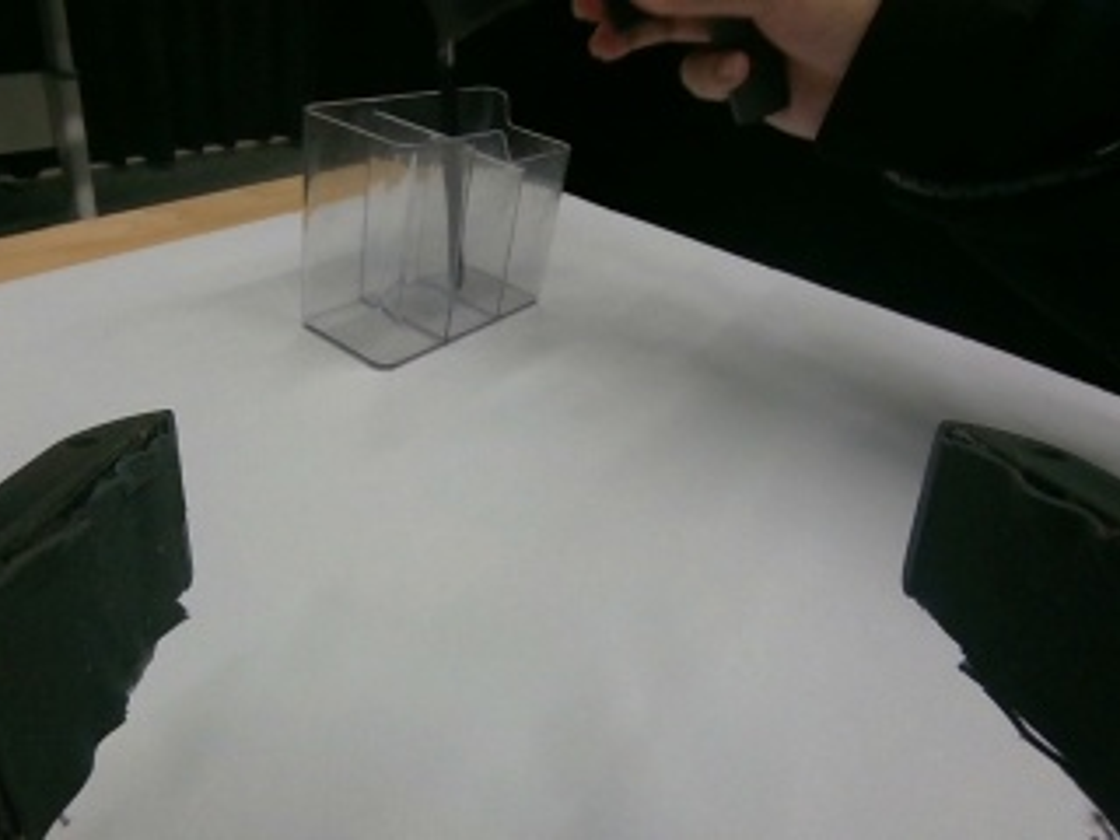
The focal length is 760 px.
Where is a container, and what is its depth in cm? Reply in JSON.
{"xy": [404, 288], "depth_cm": 33.0}
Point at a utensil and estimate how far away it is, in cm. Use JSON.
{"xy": [449, 194], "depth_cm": 32.0}
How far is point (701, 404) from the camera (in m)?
0.364
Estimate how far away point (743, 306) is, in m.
0.466
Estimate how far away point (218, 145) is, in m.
2.445
